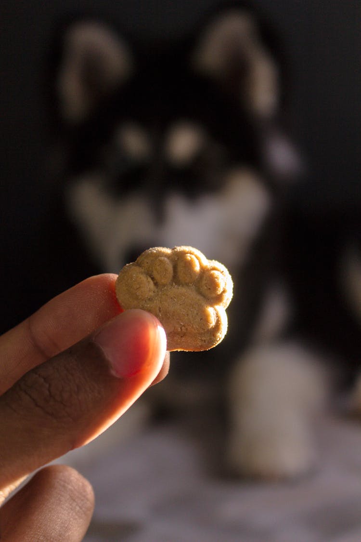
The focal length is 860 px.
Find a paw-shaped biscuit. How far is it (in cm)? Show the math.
Pixel: (179, 294)
Opposite edges: (133, 263), (225, 326)
Apparent size = √((225 − 133)² + (326 − 263)²) = 112 px
True size ≈ 3.0 cm
Distance = focal length × true size ÷ apparent size = 860 × 3.0 ÷ 112 = 23.0 cm
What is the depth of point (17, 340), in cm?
27.5
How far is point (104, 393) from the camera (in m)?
0.20
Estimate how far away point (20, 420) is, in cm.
20.3
